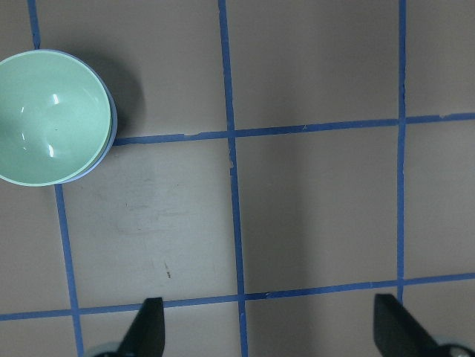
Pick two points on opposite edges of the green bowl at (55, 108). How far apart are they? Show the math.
Physical size ≈ 15.4 cm
Edges: (55, 50), (55, 183)
Size in the image = 183 - 50 = 133 px
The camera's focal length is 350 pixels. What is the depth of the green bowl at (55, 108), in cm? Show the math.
Depth = focal length · physical size / size in the image = 350 · 15.4 / 133 = 40.5 cm
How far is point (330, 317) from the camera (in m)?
0.541
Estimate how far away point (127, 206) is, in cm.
48.6
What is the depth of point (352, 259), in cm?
52.9
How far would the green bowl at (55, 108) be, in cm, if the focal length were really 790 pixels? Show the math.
Depth = focal length · physical size / size in the image = 790 · 15.4 / 133 = 91.5 cm
